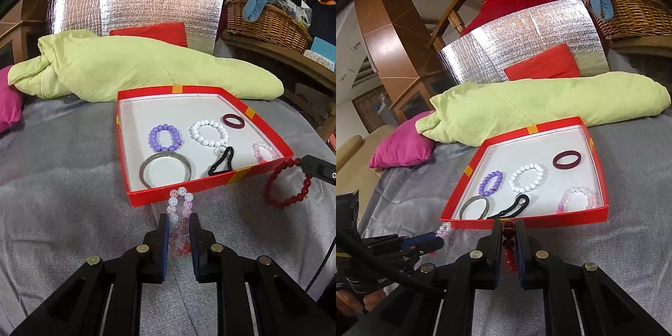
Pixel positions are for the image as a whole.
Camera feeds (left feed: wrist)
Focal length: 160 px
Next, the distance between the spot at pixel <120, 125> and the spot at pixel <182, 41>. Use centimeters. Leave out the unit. 76.7
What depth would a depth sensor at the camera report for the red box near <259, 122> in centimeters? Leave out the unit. 27.3
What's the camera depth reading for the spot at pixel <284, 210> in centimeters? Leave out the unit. 16.9
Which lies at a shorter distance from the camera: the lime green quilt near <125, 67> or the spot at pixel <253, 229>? spot at pixel <253, 229>
